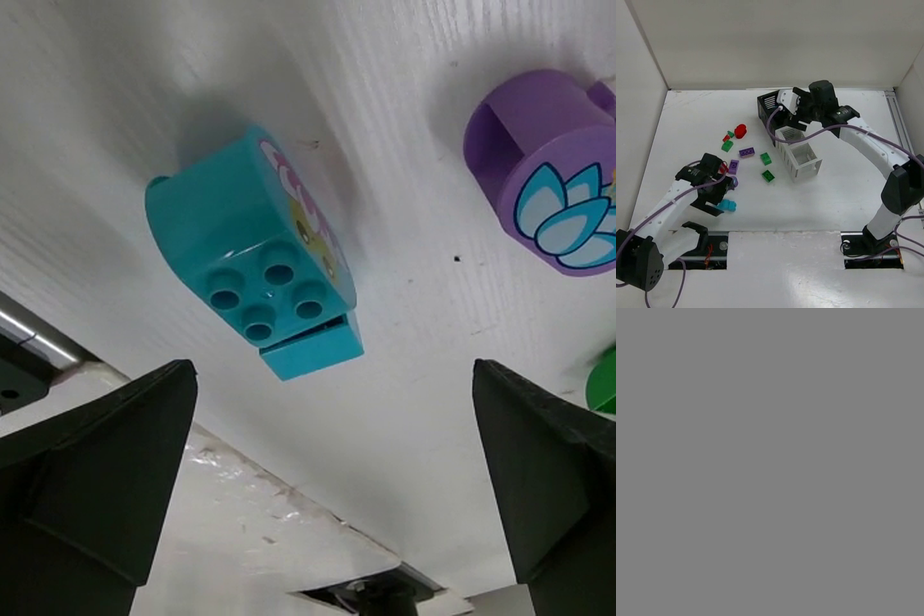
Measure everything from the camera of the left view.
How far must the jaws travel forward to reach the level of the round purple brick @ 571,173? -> 28 mm
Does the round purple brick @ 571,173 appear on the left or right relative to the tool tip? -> right
